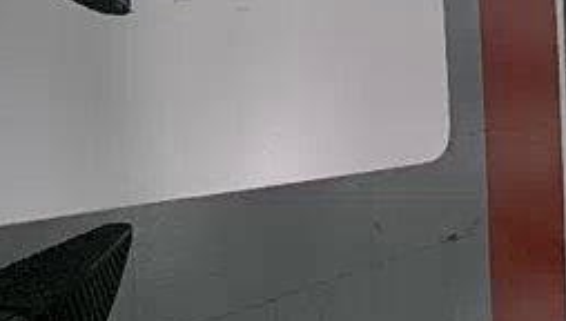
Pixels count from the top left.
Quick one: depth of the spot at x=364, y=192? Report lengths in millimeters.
roughly 1614 millimeters
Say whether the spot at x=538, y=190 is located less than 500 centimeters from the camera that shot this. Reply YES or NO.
YES
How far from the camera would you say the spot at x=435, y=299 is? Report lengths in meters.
roughly 1.883 meters
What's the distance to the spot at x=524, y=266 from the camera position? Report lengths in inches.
roughly 92.1 inches
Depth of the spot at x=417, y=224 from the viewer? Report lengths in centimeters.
roughly 179.9 centimeters
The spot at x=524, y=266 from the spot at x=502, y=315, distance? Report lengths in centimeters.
roughly 29.1 centimeters
